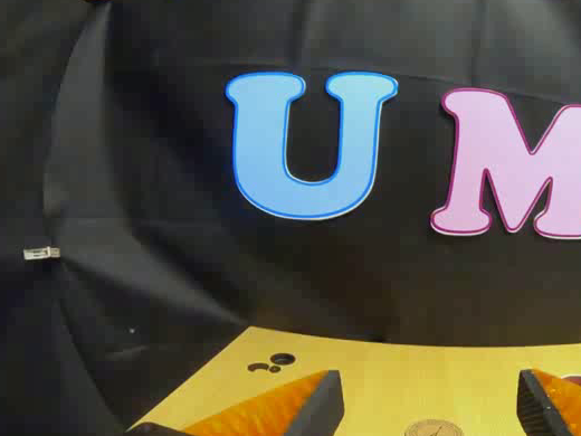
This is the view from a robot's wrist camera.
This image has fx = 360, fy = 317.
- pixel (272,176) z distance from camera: 69.8 cm
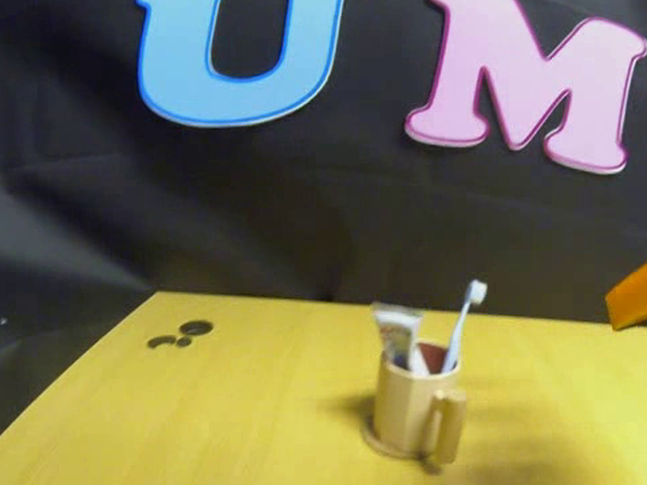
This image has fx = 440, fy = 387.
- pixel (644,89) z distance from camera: 51.6 cm
